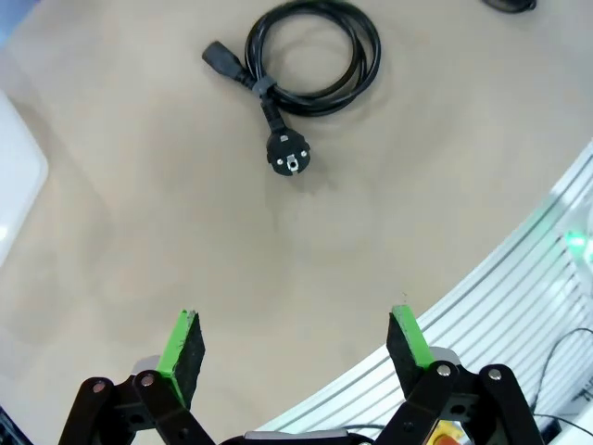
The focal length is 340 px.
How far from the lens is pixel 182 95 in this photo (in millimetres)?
291

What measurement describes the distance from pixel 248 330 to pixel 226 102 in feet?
0.717

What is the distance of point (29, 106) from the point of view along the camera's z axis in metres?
0.286

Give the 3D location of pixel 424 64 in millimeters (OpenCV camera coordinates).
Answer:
(129, -164, 291)

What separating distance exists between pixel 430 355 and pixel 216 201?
0.791 feet

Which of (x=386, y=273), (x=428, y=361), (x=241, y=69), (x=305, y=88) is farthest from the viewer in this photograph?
(x=386, y=273)

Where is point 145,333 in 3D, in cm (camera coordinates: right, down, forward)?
(-15.7, 10.9, 31.6)

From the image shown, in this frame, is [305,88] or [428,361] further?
[305,88]

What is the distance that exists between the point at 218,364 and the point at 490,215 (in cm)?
32.1

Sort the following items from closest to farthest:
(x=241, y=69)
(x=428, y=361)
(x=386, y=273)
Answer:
(x=428, y=361) < (x=241, y=69) < (x=386, y=273)

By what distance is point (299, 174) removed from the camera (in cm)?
30.1

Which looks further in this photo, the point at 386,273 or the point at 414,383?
the point at 386,273

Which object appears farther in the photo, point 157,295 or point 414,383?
point 157,295

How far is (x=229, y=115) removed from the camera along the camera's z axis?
29.4cm

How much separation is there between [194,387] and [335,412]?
451mm

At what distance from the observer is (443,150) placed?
0.301 metres

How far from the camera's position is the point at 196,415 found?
1.075 ft

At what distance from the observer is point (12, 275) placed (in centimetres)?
30.6

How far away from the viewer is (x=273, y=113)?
27.4cm

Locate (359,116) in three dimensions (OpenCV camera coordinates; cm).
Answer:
(5.9, -10.4, 29.6)

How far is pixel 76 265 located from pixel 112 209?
80mm

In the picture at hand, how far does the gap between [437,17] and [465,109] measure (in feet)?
0.351

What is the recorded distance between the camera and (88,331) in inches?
12.39
